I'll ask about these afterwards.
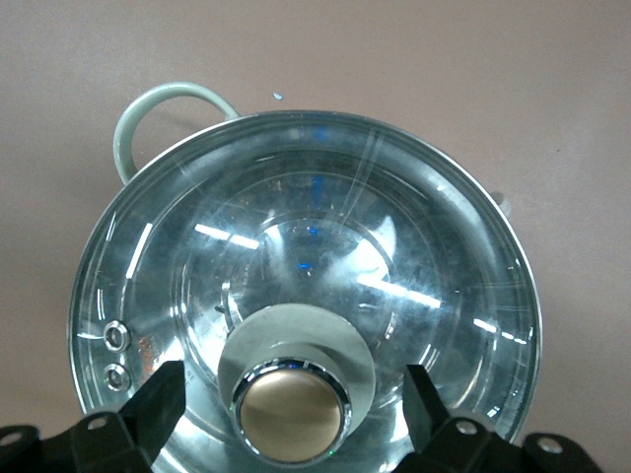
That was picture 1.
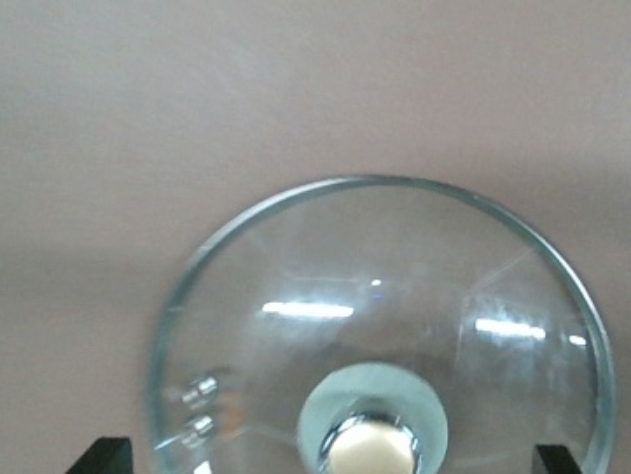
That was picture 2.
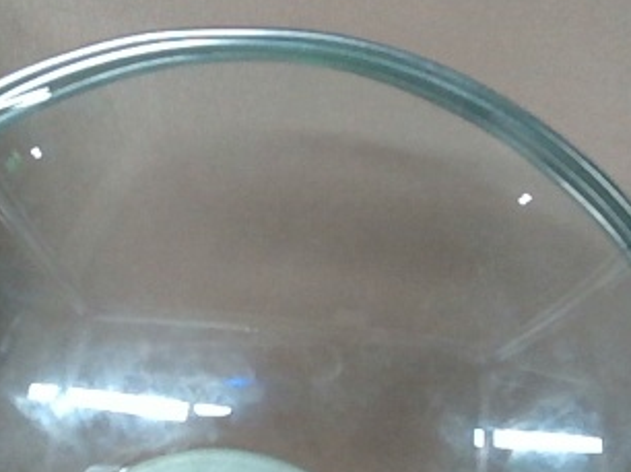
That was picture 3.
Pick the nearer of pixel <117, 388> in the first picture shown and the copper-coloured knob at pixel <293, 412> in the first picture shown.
copper-coloured knob at pixel <293, 412> in the first picture shown

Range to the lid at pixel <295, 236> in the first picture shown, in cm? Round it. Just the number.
20

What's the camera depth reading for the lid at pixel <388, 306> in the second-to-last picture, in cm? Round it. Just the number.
34

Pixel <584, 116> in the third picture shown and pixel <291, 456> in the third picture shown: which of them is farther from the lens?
pixel <584, 116> in the third picture shown

